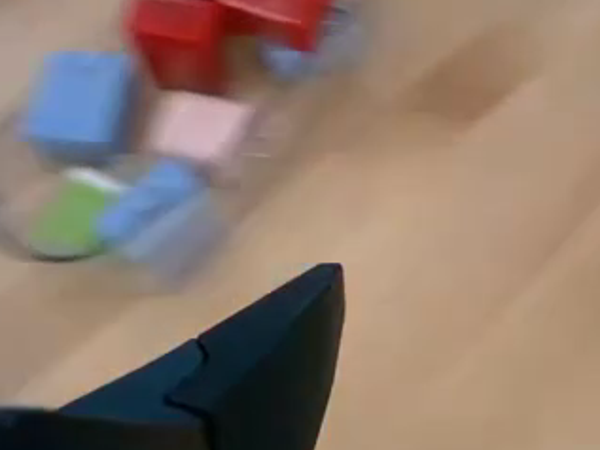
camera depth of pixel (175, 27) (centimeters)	33.8
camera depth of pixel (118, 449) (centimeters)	4.9
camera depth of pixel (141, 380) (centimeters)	7.0
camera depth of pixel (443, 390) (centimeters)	32.1
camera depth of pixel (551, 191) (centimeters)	35.5
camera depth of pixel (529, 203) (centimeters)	35.3
